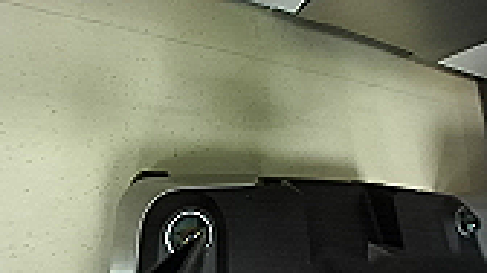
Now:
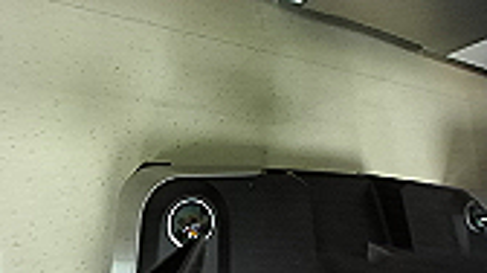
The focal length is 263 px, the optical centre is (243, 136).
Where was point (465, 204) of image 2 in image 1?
[456, 210]
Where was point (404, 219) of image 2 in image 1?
[397, 225]
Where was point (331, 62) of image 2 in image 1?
[325, 69]
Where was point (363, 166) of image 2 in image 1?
[357, 173]
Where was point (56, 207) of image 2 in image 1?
[53, 217]
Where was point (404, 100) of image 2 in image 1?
[396, 106]
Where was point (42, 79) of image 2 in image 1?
[39, 89]
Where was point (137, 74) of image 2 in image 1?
[134, 83]
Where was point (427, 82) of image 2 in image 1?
[419, 88]
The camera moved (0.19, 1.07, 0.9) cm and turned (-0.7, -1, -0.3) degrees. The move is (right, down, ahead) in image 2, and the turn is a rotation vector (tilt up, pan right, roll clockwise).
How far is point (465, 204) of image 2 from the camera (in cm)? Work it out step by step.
In image 1: (456, 210)
Lens distortion: small
Corrected for the turn = (456, 210) rotated by (0.7, 1, 0.3) degrees = (463, 209)
Shift in y = 209 - 204 = 5 px, too small to triangulate
Estimated depth ≈ 49.3 cm
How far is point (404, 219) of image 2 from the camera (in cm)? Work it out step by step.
In image 1: (397, 225)
Lens distortion: small
Corrected for the turn = (397, 225) rotated by (0.7, 1, 0.3) degrees = (402, 223)
Shift in y = 223 - 219 = 4 px, too small to triangulate
Estimated depth ≈ 43.6 cm
